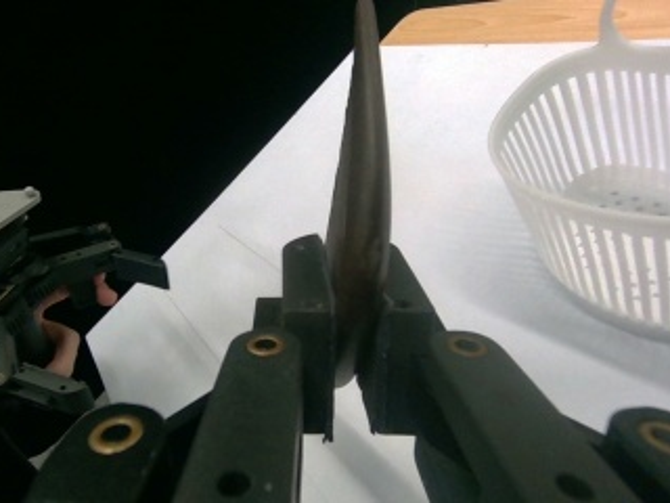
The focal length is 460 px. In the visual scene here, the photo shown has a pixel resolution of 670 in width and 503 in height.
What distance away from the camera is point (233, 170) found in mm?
1206

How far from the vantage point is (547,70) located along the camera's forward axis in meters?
0.25

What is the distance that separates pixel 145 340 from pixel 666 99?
44.6 centimetres

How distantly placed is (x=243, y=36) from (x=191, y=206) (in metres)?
0.44

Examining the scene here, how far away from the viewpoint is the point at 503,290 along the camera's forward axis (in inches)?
11.49

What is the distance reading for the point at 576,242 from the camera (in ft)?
0.70

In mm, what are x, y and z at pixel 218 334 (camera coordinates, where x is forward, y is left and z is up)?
(401, 105, -74)

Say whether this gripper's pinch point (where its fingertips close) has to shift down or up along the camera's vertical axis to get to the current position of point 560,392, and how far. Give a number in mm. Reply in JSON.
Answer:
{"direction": "down", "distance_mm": 66}

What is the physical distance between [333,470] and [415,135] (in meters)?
0.29

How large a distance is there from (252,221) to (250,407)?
43.2 cm

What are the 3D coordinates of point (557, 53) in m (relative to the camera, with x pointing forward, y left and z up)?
(0.396, -0.185, 0.166)

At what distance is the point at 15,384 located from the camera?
0.23m

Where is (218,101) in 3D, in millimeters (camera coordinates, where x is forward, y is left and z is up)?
(1119, 292, 376)

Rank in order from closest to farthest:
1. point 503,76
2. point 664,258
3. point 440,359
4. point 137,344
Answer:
point 440,359 < point 664,258 < point 503,76 < point 137,344

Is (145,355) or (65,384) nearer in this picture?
(65,384)

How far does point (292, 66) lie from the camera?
1.21 m

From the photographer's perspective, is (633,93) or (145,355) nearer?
(633,93)

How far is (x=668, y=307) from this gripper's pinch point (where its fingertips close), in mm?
179

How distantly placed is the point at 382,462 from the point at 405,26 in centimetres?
54.8

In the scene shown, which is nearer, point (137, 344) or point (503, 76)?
point (503, 76)

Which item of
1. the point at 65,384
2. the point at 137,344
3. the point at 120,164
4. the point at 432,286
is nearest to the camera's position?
the point at 65,384

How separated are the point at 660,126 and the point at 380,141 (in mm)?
238

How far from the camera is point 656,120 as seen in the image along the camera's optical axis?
24.6cm

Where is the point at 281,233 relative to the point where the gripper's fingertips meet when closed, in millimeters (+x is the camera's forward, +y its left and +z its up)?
(329, 51, 24)

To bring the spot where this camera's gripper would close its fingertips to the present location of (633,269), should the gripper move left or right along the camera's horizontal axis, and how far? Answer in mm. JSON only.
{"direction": "right", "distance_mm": 130}

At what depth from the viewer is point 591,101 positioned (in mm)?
259

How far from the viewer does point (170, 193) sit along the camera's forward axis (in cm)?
112.3
